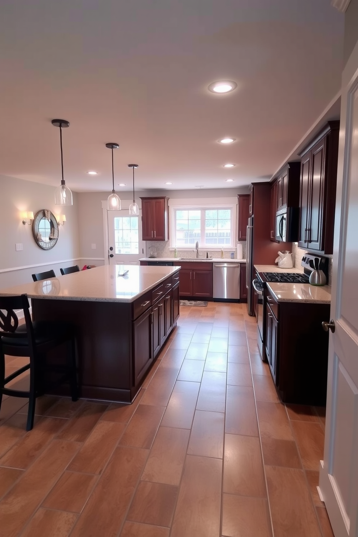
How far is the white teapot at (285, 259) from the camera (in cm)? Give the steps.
Endpoints: (274, 261), (293, 261)
True size ≈ 27.2 cm
Size in pixels = 293 - 274 = 19 px
Focal length ≈ 290 px
Distance = focal length * true size / size in pixels = 290 * 27.2 / 19 = 415.2 cm
